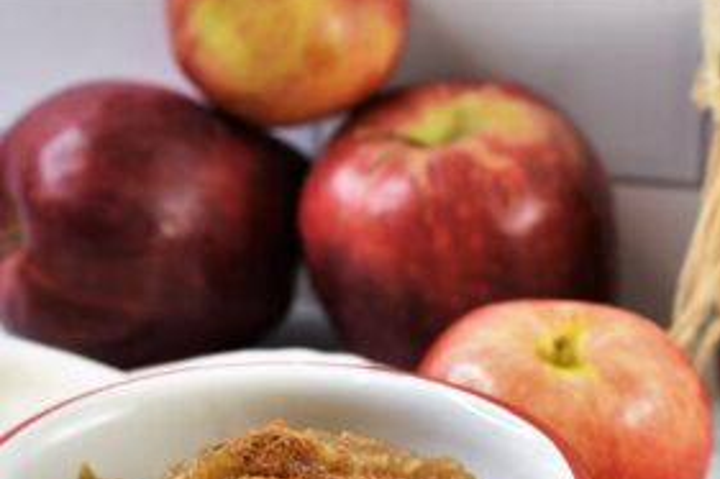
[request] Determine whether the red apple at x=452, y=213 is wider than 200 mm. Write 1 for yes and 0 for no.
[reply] 0
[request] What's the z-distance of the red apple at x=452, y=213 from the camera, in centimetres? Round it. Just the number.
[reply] 81
